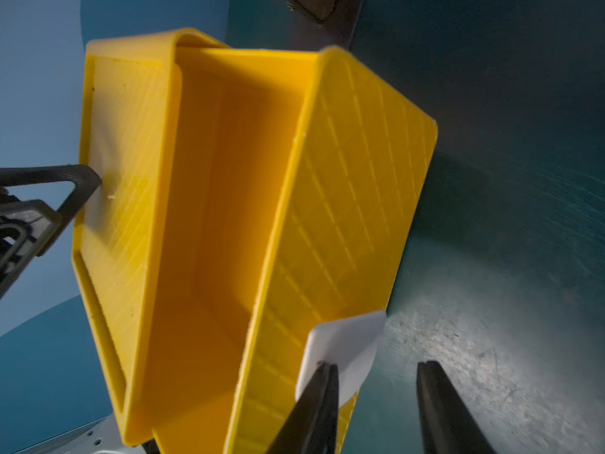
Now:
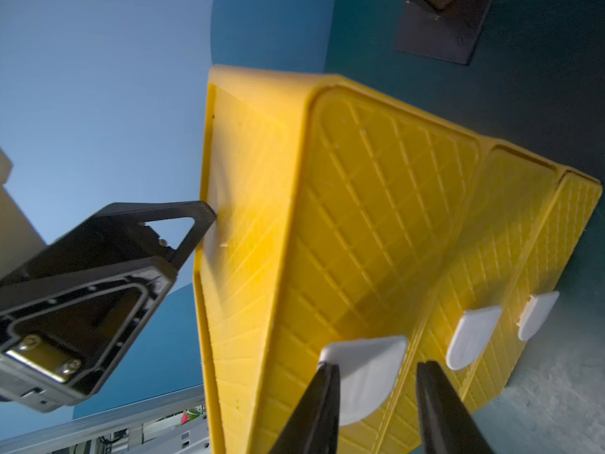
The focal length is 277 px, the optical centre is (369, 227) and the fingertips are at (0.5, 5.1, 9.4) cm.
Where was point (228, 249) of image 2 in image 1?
[118, 211]
